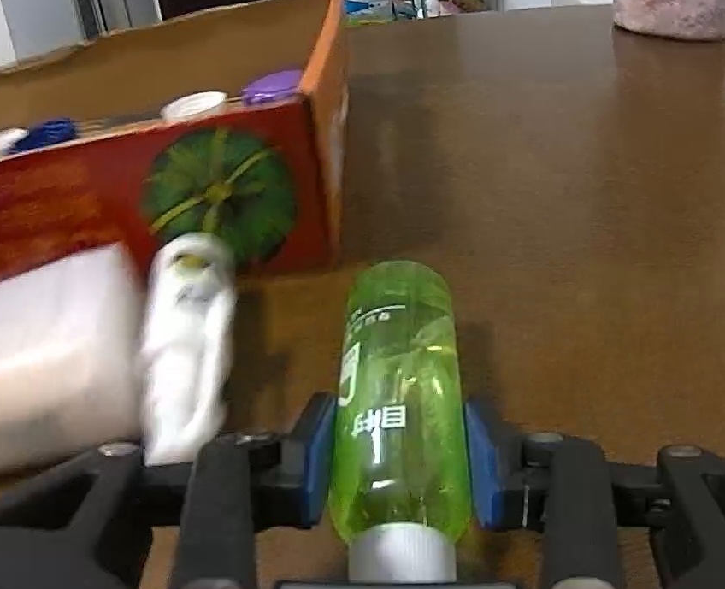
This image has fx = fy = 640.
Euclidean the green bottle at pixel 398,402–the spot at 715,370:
11 cm
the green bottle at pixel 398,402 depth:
14 cm
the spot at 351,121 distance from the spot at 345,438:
27 cm
